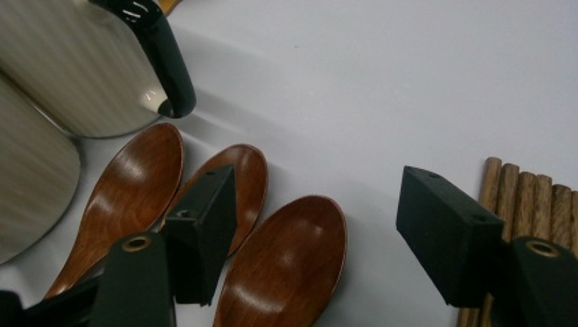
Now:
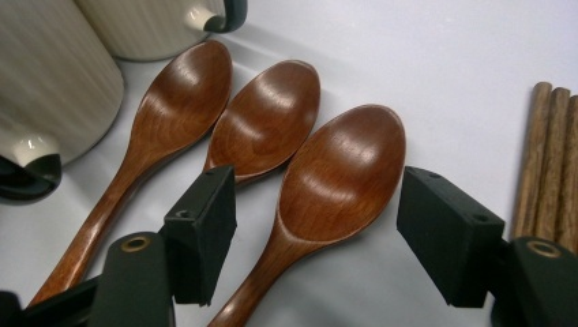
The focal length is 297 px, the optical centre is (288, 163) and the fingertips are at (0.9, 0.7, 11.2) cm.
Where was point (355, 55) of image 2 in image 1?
[312, 126]
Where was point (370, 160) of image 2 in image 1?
[313, 254]
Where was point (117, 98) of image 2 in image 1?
[75, 179]
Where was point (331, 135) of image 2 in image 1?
[276, 227]
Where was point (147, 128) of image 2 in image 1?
[98, 217]
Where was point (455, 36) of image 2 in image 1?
[412, 103]
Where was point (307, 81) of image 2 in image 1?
[255, 166]
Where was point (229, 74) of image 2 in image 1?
[180, 157]
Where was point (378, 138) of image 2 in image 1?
[321, 231]
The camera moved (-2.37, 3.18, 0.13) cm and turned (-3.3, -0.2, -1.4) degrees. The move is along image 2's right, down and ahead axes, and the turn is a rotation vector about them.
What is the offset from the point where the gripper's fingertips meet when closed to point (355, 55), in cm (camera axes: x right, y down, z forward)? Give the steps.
In image 1: (312, 126)
Lens distortion: small
With the camera's turn undone = (312, 126) rotated by (3.3, 0.2, 1.4) degrees = (314, 109)
Parallax in y = 109 - 55 = 54 px
Pixels from centre = 109 - 163 = -54 px
Depth = (focal length * move down - pixels from centre * move ahead) / parallax = (297 * 3.18 - (-54) * 0.13) / 54 = (944.46 - (-7.02)) / 54 = 951.48 / 54 = 17.6 cm
Right of the camera = (x - centre x) * depth / focal length = (355 - 288) * 17.6 / 297 = 4.0 cm
Down from the camera = (y - centre y) * depth / focal length = (55 - 163) * 17.6 / 297 = -6.4 cm
From the fingertips = (right, down, depth) - fingertips = (4.0, -6.4, 17.6) - (0.9, 0.7, 11.2) = (3.1, -7.1, 6.4) cm
Between the fingers? no
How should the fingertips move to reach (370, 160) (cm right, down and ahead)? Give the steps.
In image 1: (313, 254)
Lens distortion: small
With the camera's turn undone = (313, 254) rotated by (3.3, 0.2, 1.4) degrees = (312, 236)
Parallax in y = 236 - 160 = 76 px
Pixels from centre = 236 - 163 = 73 px
Depth = (focal length * move down - pixels from centre * move ahead) / parallax = (297 * 3.18 - 73 * 0.13) / 76 = (944.46 - 9.49) / 76 = 934.97 / 76 = 12.3 cm
Right of the camera = (x - centre x) * depth / focal length = (370 - 288) * 12.3 / 297 = 3.4 cm
Down from the camera = (y - centre y) * depth / focal length = (160 - 163) * 12.3 / 297 = -0.1 cm
From the fingertips = (right, down, depth) - fingertips = (3.4, -0.1, 12.3) - (0.9, 0.7, 11.2) = (2.5, -0.8, 1.1) cm
Between the fingers? maybe
